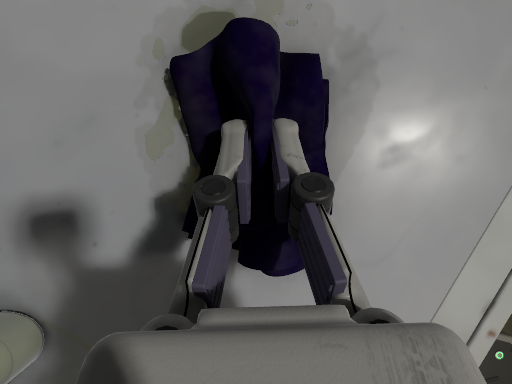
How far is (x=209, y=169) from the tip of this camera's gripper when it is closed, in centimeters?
3.0

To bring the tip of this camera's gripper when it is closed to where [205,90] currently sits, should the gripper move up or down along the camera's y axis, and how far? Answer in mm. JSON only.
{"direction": "up", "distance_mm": 36}

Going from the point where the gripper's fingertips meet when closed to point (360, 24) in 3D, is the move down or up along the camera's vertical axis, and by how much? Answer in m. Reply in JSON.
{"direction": "up", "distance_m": 0.075}

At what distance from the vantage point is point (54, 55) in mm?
160

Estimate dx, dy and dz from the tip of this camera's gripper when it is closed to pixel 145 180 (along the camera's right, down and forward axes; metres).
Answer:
(-0.063, 0.009, 0.026)

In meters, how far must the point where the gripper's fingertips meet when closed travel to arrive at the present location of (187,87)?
0.053

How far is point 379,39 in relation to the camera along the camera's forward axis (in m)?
0.159

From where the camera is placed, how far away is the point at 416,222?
0.533ft

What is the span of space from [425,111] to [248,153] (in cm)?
10.7

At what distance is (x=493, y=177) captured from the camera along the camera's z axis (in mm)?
162

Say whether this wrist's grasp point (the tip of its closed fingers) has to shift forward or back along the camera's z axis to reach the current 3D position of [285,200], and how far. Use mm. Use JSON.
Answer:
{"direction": "back", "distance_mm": 22}

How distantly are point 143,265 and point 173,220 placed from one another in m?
0.030

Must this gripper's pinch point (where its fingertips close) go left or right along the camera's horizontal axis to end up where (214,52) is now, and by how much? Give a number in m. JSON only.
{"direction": "left", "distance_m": 0.022}

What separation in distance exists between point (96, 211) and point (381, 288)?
16.3 cm

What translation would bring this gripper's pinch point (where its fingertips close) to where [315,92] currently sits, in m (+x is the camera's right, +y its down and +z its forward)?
(0.027, -0.033, 0.009)

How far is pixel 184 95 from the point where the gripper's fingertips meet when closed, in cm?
5.2

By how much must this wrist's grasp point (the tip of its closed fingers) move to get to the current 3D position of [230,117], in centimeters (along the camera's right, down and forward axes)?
(-1.5, -2.3, 1.7)

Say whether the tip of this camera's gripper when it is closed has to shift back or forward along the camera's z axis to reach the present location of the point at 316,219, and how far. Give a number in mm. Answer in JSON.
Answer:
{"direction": "back", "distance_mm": 43}

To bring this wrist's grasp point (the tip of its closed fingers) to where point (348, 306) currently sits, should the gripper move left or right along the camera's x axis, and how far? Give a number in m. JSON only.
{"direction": "right", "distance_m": 0.023}

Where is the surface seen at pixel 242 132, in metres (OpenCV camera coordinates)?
(-0.006, -0.026, 0.128)
